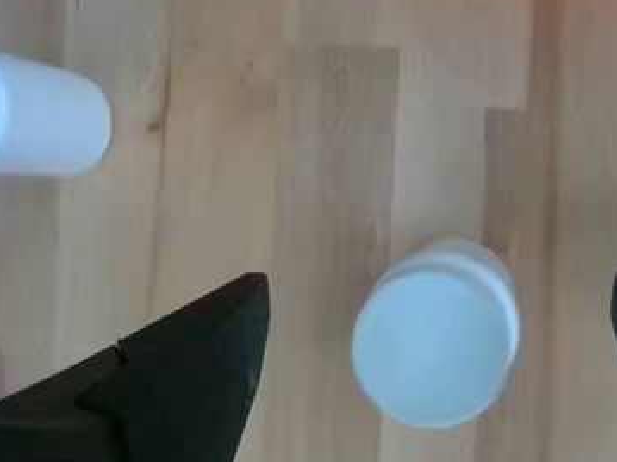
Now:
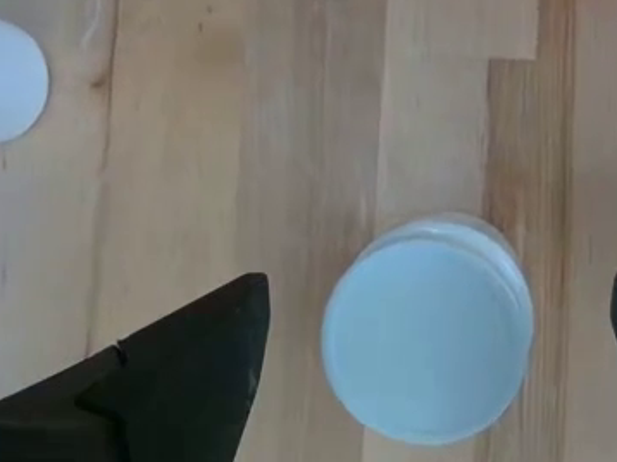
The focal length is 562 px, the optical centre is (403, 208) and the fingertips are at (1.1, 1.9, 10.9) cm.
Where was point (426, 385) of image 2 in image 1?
[434, 381]
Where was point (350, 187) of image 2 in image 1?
[369, 215]
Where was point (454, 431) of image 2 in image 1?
[455, 417]
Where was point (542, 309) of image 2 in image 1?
[530, 319]
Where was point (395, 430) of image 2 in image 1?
[411, 415]
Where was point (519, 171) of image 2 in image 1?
[513, 206]
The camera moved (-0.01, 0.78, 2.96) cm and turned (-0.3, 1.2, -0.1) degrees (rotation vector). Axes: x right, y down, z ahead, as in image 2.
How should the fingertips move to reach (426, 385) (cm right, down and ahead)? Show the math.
Same point in image 1: (434, 381)
Lens distortion: small
Without the rotation = (434, 381) rotated by (0.3, -1.2, 0.1) degrees = (422, 378)
Disparity in y = 378 - 385 = -7 px, too small to triangulate
Estimated depth: about 9.6 cm
Right of the camera = (x - centre x) * depth / focal length = (426 - 403) * 9.6 / 562 = 0.4 cm
Down from the camera = (y - centre y) * depth / focal length = (385 - 208) * 9.6 / 562 = 3.0 cm
Offset = (right, down, depth) - fingertips = (0.4, 3.0, 9.6) - (1.1, 1.9, 10.9) = (-0.7, 1.1, -1.3) cm
Between the fingers? yes
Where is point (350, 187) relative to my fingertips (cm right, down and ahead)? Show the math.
Same point in image 1: (369, 215)
Lens distortion: small
Without the rotation = (369, 215) rotated by (0.3, -1.2, 0.1) degrees = (357, 212)
Disparity in y = 212 - 187 = 25 px
Pixels from centre = 212 - 208 = 4 px
Depth = (focal length * move down - pixels from centre * move ahead) / disparity = (562 * 0.78 - 4 * 2.96) / 25 = (438.36 - 11.84) / 25 = 426.52 / 25 = 17.1 cm
Right of the camera = (x - centre x) * depth / focal length = (350 - 403) * 17.1 / 562 = -1.6 cm
Down from the camera = (y - centre y) * depth / focal length = (187 - 208) * 17.1 / 562 = -0.6 cm
Offset = (right, down, depth) - fingertips = (-1.6, -0.6, 17.1) - (1.1, 1.9, 10.9) = (-2.7, -2.5, 6.2) cm
Between the fingers? no
